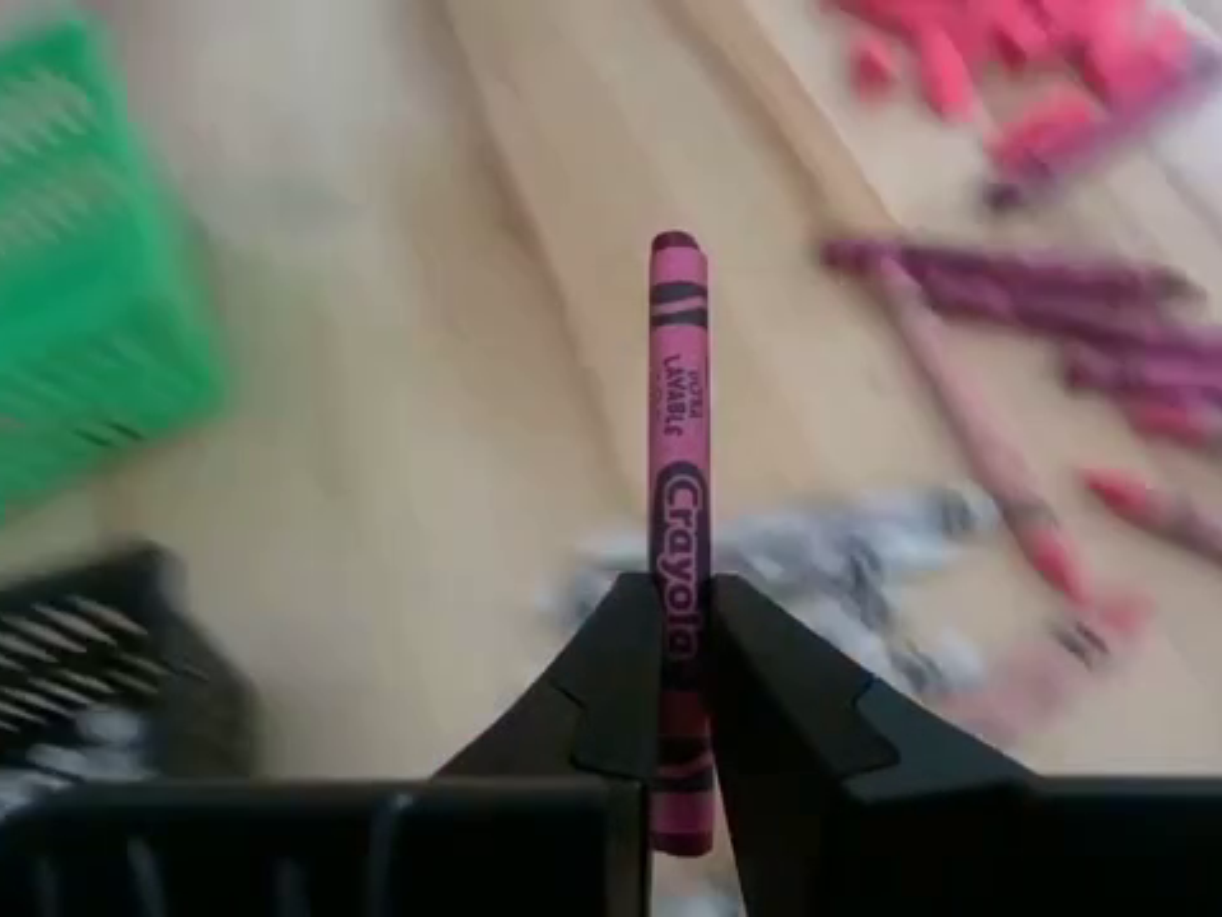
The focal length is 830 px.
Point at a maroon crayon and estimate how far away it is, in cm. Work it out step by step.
Location: (675, 533)
Endpoints: (678, 232), (682, 857)
Size in the image = √((682 − 678)² + (857 − 232)²) = 625 px
Real size ≈ 7.9 cm
Depth = focal length × real size / size in the image = 830 × 7.9 / 625 = 10.5 cm
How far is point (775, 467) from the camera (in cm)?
19.6
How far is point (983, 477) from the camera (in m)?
0.19
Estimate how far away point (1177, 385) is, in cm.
18.6
